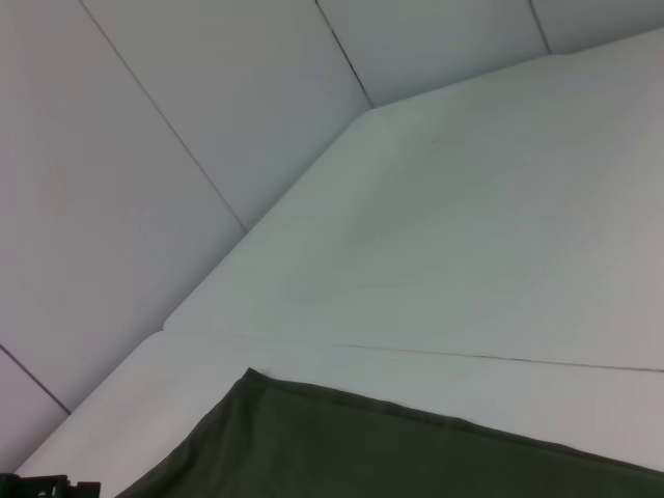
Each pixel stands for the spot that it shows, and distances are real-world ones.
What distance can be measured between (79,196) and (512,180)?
1.881 feet

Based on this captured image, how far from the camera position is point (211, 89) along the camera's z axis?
39.93 inches

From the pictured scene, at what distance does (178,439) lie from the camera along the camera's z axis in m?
0.647

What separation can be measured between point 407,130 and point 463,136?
16.0 centimetres

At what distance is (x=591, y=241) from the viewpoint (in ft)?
1.794

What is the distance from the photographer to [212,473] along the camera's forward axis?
0.558m

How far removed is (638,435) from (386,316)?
28.1 cm

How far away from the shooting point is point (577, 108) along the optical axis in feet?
2.515

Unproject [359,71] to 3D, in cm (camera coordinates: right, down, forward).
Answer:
(4.2, -34.3, 119.4)

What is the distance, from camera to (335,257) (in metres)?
0.792

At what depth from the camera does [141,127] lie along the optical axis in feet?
3.060

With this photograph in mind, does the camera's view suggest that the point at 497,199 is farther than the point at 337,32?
No

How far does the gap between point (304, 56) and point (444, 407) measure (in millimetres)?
824

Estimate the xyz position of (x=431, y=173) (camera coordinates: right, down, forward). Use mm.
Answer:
(125, -105, 841)

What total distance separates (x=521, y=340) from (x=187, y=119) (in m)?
0.680

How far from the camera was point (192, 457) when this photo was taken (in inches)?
23.38

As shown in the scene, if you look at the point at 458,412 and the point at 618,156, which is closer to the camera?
the point at 458,412

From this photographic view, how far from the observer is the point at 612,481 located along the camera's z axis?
1.175 ft

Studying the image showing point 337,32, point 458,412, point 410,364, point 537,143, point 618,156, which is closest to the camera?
point 458,412

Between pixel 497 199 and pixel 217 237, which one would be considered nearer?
pixel 497 199

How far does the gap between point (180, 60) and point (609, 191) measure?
668mm

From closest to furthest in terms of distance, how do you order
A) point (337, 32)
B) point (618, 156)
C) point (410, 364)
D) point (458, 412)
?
1. point (458, 412)
2. point (410, 364)
3. point (618, 156)
4. point (337, 32)

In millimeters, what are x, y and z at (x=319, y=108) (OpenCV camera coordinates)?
(-34, -267, 1171)
